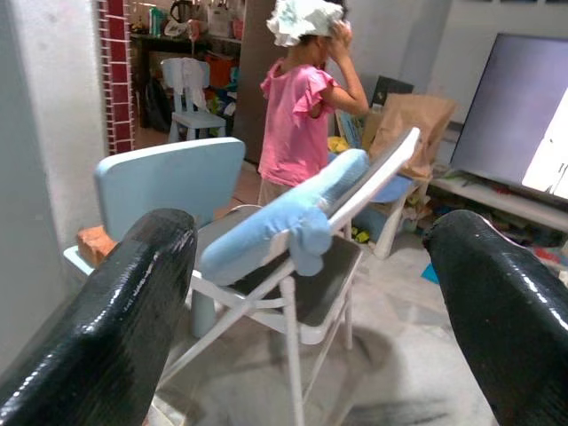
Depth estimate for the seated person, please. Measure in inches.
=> can't see any seated person
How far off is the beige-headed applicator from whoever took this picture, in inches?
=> can't see any beige-headed applicator
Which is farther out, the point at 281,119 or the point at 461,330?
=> the point at 281,119
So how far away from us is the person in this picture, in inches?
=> 40.8 in
